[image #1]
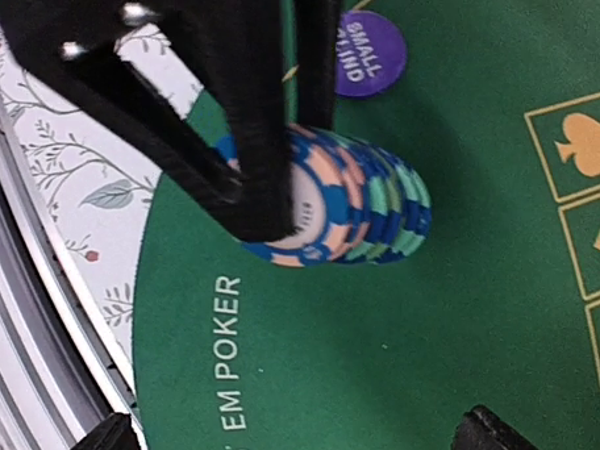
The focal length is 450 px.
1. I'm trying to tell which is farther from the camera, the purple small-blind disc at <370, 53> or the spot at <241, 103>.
the purple small-blind disc at <370, 53>
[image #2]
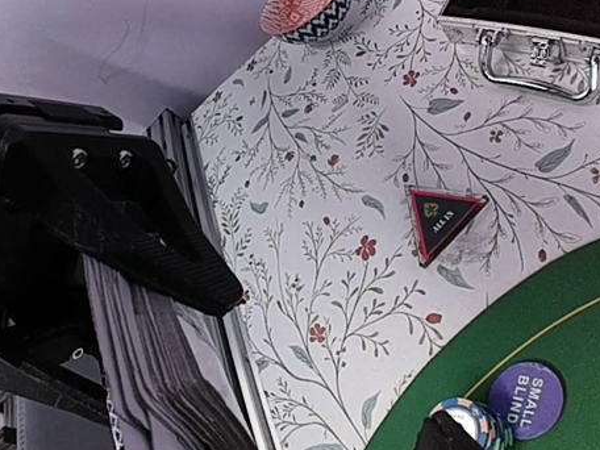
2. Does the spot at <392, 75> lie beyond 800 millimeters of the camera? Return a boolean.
false
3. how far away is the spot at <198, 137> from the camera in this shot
571 millimeters
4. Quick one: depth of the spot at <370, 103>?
406 millimeters
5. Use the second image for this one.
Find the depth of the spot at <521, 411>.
228 millimeters
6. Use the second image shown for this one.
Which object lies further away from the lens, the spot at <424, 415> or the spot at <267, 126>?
the spot at <267, 126>
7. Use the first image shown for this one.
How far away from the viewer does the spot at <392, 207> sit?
111 millimeters
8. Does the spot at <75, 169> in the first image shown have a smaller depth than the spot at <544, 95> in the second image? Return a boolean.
true
